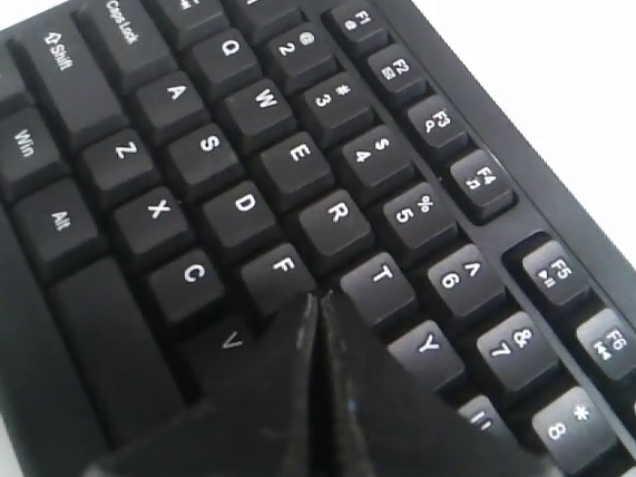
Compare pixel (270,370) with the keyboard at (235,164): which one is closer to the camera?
Pixel (270,370).
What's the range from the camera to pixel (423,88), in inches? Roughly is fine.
6 inches.
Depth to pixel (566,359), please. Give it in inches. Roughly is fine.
5 inches.
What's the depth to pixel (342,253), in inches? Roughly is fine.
5 inches.
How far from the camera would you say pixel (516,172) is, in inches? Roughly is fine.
6 inches.
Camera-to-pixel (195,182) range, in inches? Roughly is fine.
5 inches.
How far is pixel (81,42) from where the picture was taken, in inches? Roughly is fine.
6 inches.
